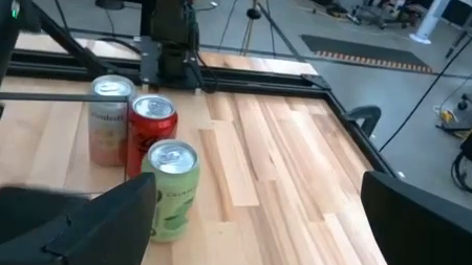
the white can located at 109,114 left or right of hand ... left
the red can located at 153,114 depth along approach from fingertips ... 12 in
the green can located at 172,159 lateral offset from the jaws ... 3 in to the left
lateral correction for the red can located at 153,114 ... 4 in to the left
